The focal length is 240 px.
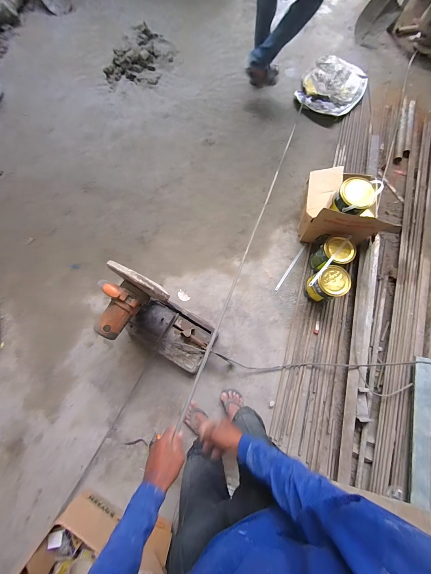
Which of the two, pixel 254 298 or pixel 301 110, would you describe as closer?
pixel 254 298

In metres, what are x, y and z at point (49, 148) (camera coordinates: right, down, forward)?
(-1.118, -0.937, 1.625)

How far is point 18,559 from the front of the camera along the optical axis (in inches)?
45.28

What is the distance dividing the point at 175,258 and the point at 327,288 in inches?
34.29

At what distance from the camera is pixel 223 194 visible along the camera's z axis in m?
1.542

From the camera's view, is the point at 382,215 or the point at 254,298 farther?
the point at 382,215

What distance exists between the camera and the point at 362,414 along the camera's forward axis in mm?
1239

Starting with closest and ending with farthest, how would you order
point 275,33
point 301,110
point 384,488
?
1. point 384,488
2. point 275,33
3. point 301,110

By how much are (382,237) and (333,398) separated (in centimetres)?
104.2

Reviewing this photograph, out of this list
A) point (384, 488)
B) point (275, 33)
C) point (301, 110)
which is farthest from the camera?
point (301, 110)

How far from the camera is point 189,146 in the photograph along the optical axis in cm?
165.3

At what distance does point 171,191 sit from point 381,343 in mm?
1551

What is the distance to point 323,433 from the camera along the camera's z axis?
127.3 cm

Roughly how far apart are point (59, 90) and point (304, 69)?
184.6 centimetres

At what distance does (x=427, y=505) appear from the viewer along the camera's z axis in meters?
1.111

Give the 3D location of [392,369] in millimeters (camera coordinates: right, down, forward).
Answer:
(957, 444, 1299)

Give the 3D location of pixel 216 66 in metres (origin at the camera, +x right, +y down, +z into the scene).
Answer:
(0.005, -1.732, 1.891)

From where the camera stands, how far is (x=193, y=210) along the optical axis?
1.527 metres

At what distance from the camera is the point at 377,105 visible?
5.920ft

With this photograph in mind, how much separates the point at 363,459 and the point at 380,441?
0.423ft

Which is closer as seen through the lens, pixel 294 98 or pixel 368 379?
pixel 368 379

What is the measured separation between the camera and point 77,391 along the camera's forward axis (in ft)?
4.298

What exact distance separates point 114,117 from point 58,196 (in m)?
0.701
